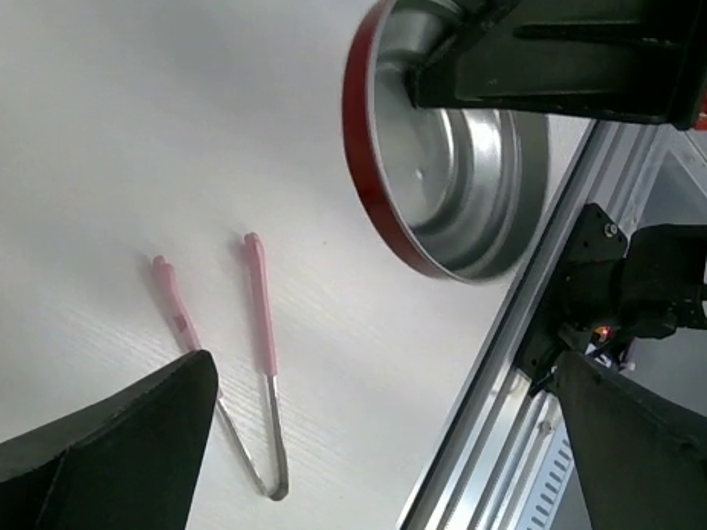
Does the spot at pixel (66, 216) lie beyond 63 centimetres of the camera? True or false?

False.

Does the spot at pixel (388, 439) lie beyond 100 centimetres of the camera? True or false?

False.

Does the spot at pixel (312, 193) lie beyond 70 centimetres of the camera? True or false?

False.

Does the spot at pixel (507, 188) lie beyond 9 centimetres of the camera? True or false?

True.

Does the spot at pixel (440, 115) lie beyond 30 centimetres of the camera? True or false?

False.

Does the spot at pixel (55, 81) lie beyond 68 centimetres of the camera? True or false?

False.

